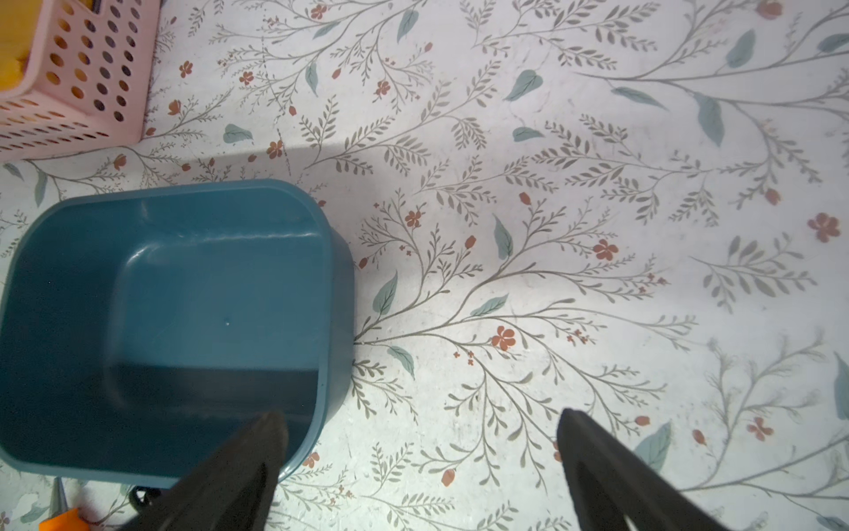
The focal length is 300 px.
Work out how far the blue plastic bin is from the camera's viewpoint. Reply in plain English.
10.2 inches or so.
